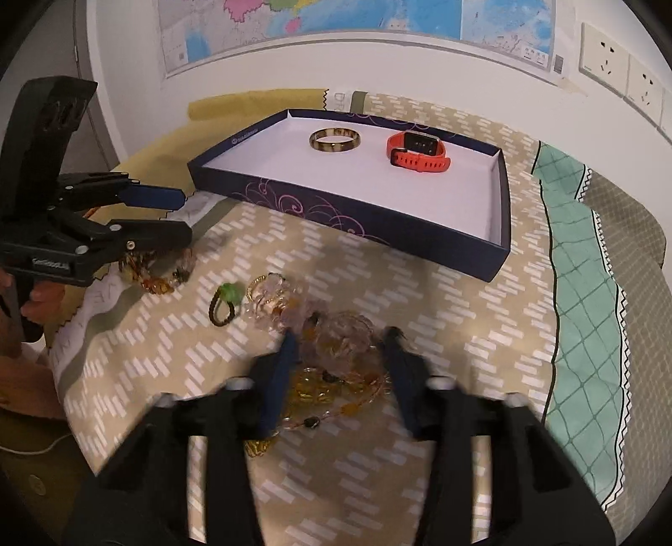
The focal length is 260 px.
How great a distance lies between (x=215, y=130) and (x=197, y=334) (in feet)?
1.36

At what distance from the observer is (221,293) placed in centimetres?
14.5

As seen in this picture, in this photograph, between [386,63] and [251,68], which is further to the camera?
[251,68]

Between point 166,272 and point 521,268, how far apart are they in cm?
27.3

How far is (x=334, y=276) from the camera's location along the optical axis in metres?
0.16

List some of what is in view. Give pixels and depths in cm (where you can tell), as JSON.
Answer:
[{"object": "green stone", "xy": [227, 295], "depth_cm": 14.2}, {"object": "orange-red smartwatch", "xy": [417, 152]}, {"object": "dark blue tray", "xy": [378, 229], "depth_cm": 17.0}, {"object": "tortoiseshell bangle", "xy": [335, 140]}, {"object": "beige patterned cloth", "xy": [470, 374], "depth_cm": 11.5}]

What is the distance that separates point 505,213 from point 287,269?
0.17 m

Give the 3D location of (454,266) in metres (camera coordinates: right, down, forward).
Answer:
(0.076, -0.003, 0.159)

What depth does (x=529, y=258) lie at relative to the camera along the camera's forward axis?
0.544ft

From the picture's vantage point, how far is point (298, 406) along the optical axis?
11.0 cm

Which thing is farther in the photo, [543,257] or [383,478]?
[543,257]

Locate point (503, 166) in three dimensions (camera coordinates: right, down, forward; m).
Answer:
(0.166, -0.104, 0.206)

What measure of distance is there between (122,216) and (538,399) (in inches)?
16.58

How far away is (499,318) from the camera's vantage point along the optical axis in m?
0.13

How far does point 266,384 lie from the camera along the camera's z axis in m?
0.07

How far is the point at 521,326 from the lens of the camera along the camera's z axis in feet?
0.42

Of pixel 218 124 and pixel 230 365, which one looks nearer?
pixel 230 365

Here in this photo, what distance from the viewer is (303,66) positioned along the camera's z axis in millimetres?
353
